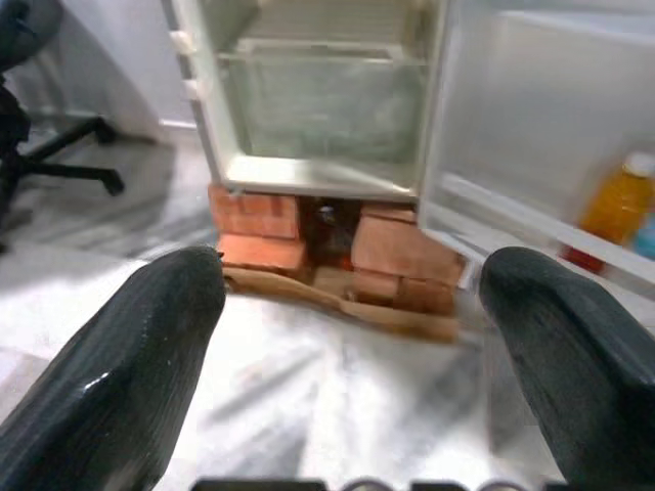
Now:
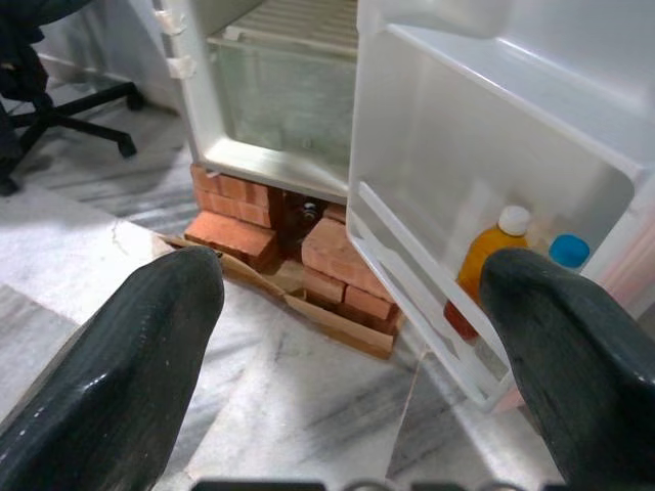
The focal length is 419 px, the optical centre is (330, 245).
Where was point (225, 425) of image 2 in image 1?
[317, 442]
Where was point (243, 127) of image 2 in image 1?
[259, 141]
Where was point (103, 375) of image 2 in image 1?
on the gripper
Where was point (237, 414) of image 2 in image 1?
[326, 430]
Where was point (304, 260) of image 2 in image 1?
[354, 262]
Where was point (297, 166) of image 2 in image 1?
[324, 170]
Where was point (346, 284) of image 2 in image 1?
[401, 277]
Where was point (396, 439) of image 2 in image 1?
[487, 415]
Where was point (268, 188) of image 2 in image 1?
[296, 198]
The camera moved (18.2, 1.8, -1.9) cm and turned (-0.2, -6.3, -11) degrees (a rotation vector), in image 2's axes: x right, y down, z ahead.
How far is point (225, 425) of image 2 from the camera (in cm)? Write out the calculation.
In image 1: (317, 442)
Lens distortion: small
Corrected for the turn = (317, 442) rotated by (0.2, 6.3, 11) degrees = (326, 438)
Parallax in x = 326 − 225 = 101 px
Pixels from centre = 326 − 330 = -4 px
Depth = (focal length × move right − pixels from centre × move ahead) / parallax = (419 × 18.2 − (-4) × (-1.9)) / 101 = (7625.8 − 7.6) / 101 = 7618.2 / 101 = 75.4 cm
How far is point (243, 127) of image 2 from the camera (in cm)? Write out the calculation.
In image 1: (259, 141)
Lens distortion: small
Corrected for the turn = (259, 141) rotated by (0.2, 6.3, 11) degrees = (326, 133)
Parallax in x = 326 − 243 = 83 px
Pixels from centre = 326 − 330 = -4 px
Depth = (focal length × move right − pixels from centre × move ahead) / parallax = (419 × 18.2 − (-4) × (-1.9)) / 83 = (7625.8 − 7.6) / 83 = 7618.2 / 83 = 91.8 cm
